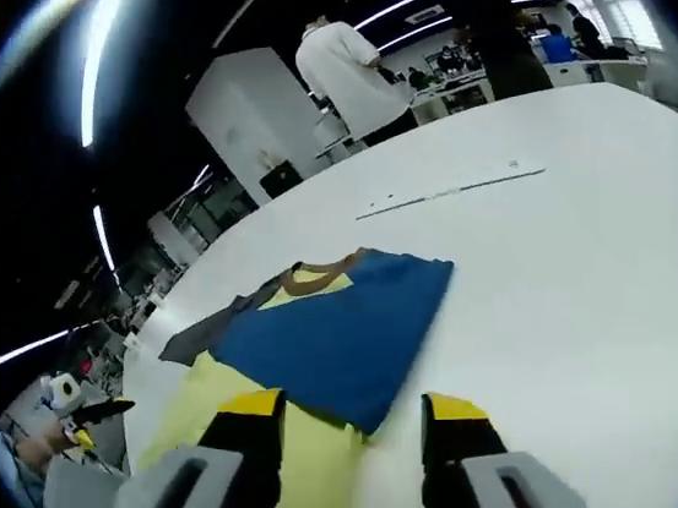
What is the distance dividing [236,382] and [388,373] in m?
0.185

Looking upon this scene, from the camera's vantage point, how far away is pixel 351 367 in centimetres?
17.4

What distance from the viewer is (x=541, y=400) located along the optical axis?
8.6cm

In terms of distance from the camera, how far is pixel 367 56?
3.248 ft

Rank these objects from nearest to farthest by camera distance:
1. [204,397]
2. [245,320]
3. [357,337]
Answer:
[357,337] → [204,397] → [245,320]

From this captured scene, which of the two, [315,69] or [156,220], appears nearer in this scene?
[315,69]

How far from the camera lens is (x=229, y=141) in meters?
2.762

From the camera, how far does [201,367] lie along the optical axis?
0.316 metres

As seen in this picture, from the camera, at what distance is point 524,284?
0.149m

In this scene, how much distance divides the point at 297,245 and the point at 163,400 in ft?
1.299

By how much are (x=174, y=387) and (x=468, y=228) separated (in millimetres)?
499

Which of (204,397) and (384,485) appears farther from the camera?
(204,397)

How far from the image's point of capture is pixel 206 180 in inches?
187.00

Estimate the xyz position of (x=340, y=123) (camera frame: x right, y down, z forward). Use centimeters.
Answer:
(0.3, -132.9, 237.3)

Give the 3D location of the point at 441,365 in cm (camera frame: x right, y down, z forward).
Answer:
(6.5, 7.0, 14.4)

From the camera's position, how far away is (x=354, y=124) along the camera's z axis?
1312 millimetres

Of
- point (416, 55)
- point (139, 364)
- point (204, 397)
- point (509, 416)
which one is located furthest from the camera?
point (416, 55)

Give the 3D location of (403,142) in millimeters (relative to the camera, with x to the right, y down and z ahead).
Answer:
(199, -353, 739)

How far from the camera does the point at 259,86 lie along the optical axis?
7.938 feet

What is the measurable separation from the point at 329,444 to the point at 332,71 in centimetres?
144.7

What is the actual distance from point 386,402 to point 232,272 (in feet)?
2.015

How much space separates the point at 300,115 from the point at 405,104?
1.957m

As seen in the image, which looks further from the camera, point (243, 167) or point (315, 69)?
point (243, 167)
